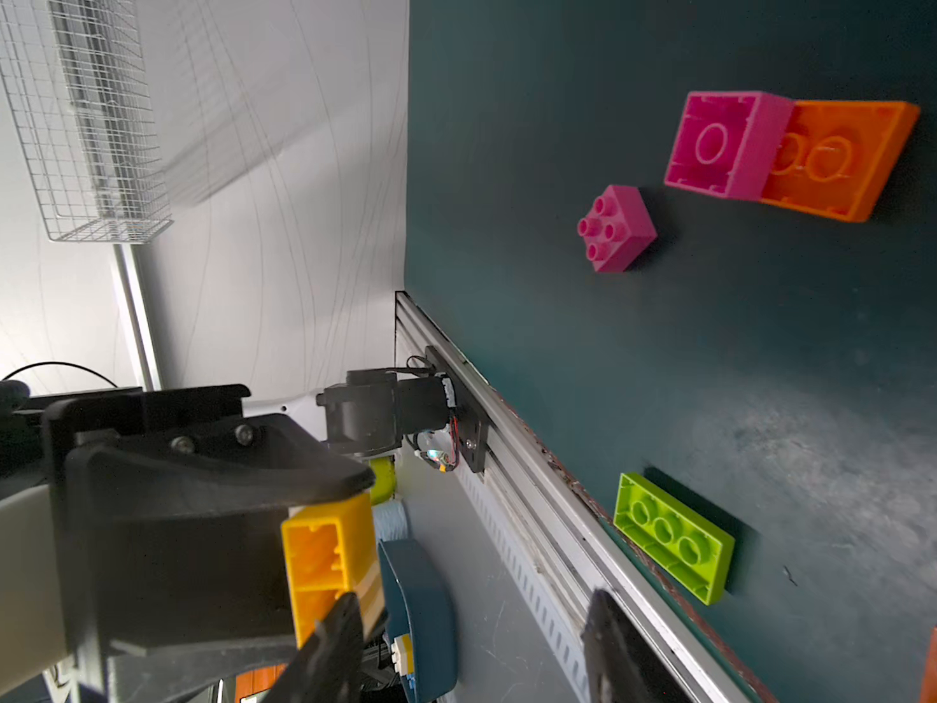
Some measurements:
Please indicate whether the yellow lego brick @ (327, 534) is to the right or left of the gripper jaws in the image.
Left
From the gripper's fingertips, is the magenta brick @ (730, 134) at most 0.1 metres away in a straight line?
No
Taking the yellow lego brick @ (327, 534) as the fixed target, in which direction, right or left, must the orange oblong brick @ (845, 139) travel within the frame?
Left
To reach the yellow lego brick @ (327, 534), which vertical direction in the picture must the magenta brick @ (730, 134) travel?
Down
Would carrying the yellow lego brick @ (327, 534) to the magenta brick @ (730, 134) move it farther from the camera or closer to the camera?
Farther
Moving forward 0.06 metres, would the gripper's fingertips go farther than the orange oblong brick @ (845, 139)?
No
